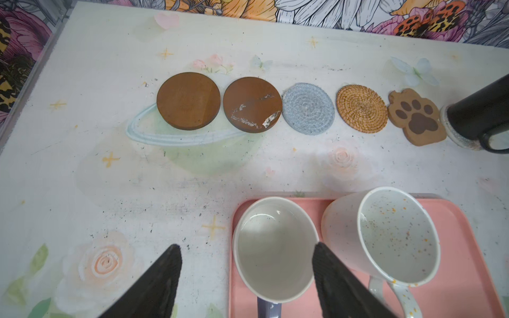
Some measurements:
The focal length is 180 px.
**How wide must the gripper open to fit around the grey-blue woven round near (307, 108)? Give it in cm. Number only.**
10.4

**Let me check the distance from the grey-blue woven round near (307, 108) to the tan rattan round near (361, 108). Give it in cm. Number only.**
11.5

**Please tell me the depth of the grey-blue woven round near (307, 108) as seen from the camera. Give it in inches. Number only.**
13.4

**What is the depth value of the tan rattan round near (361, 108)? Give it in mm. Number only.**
357

